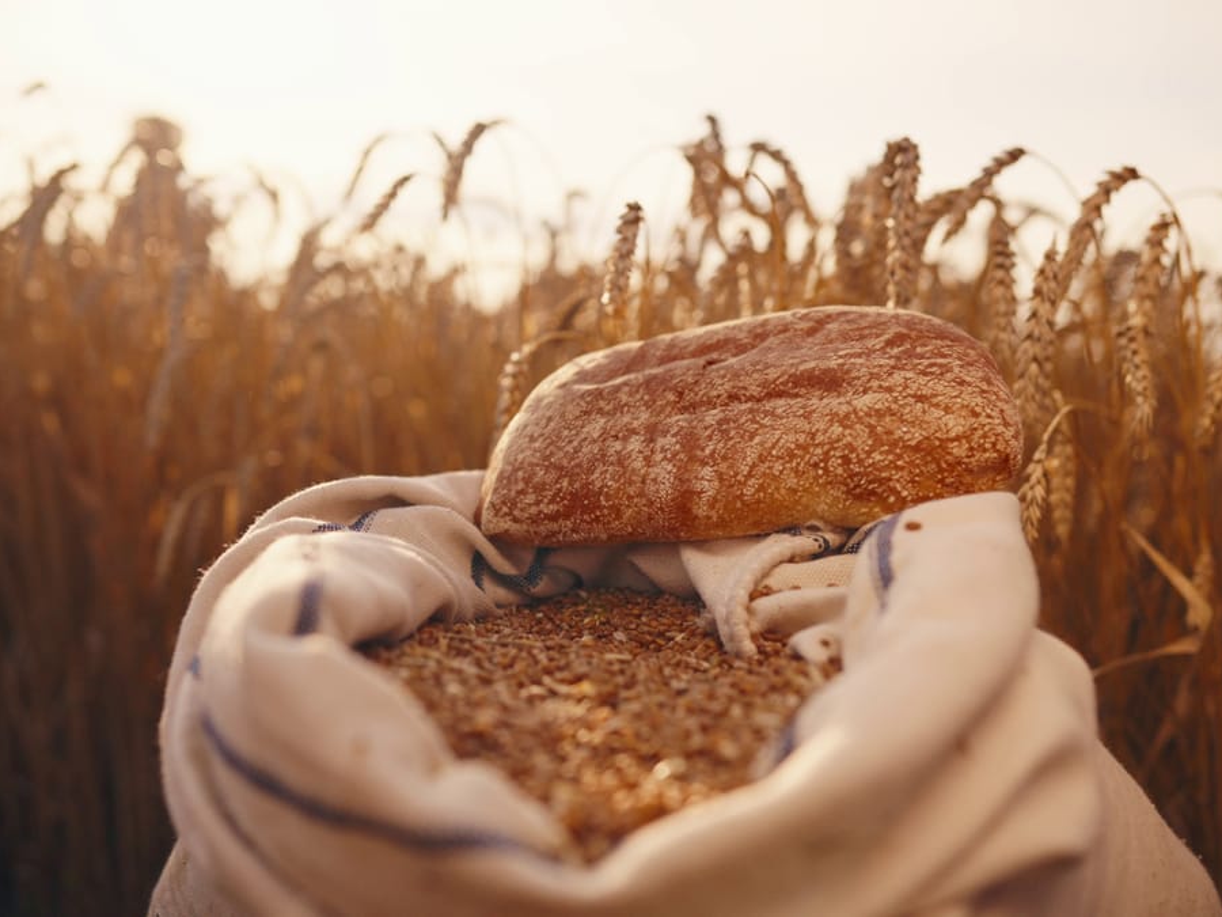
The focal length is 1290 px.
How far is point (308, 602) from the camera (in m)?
0.494
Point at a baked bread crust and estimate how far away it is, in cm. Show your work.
Position in the image: (754, 432)
Opposite edges: (485, 477), (1008, 394)
Size in the image = √((1008 - 485)² + (477 - 394)²) = 530 px
True size ≈ 26.0 cm
Depth = focal length × true size / size in the image = 1290 × 26.0 / 530 = 63.3 cm
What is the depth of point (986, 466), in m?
0.597
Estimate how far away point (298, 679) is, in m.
0.434
